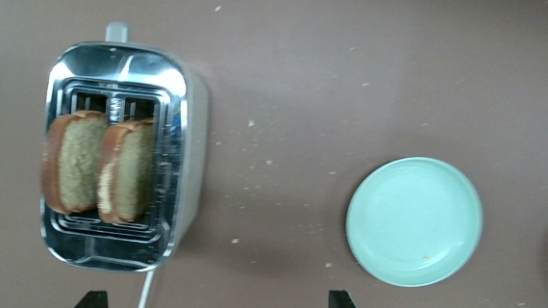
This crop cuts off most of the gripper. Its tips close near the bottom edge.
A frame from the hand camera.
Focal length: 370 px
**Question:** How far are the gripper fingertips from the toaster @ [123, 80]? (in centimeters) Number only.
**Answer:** 28.7

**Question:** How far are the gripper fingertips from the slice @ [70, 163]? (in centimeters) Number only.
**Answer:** 26.6

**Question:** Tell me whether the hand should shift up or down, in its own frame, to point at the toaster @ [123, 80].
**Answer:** up

